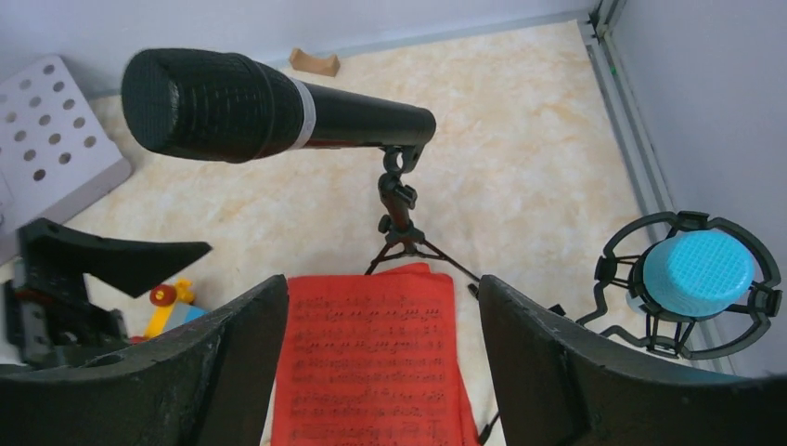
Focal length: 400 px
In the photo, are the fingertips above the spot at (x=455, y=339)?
yes
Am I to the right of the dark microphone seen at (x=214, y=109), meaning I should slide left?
yes
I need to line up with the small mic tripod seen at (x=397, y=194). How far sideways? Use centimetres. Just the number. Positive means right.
0.8
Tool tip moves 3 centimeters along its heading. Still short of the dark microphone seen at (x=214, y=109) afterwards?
yes
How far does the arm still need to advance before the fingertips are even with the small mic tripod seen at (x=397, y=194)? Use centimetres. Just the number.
15.8
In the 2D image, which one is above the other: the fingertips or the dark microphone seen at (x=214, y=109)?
the dark microphone seen at (x=214, y=109)
